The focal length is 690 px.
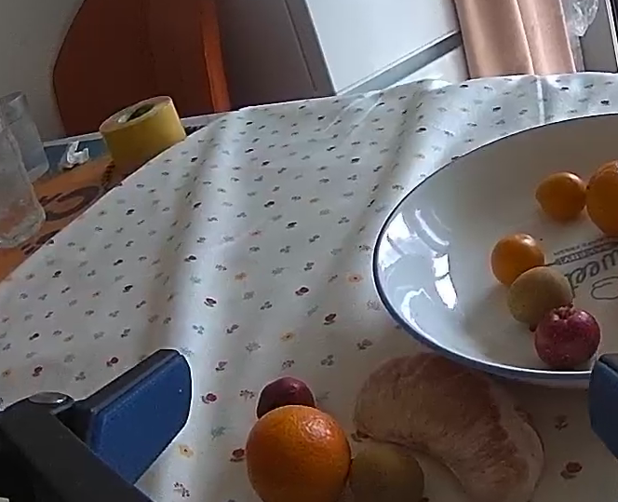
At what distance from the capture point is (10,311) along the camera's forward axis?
489 millimetres

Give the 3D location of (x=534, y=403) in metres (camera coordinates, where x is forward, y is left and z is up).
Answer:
(0.264, -0.089, -0.062)

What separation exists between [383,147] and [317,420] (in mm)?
319

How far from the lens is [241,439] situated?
0.306 m

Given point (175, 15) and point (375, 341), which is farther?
point (175, 15)

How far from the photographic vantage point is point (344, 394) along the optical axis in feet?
1.007

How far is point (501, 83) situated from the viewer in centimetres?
56.0

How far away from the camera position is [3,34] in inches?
51.97

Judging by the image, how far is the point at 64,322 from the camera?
1.470 feet

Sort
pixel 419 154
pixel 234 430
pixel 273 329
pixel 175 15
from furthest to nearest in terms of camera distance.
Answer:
pixel 175 15
pixel 419 154
pixel 273 329
pixel 234 430

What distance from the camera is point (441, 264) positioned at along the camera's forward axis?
0.338 meters

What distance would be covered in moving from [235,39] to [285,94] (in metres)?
0.158

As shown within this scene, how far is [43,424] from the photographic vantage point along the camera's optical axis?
0.087 m

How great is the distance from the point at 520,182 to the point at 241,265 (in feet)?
0.592

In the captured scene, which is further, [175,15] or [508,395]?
[175,15]

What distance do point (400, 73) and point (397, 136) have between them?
74.2cm

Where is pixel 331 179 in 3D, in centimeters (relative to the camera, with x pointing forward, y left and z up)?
(50.7, -1.7, 5.2)

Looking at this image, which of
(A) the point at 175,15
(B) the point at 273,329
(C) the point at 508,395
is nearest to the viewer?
(C) the point at 508,395

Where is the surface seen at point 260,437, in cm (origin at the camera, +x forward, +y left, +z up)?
(25.1, 1.9, -6.9)

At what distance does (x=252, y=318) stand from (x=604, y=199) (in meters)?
0.199

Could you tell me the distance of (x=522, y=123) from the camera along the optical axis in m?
0.486

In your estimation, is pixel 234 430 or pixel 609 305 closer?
pixel 609 305

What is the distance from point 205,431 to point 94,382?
9.7 centimetres
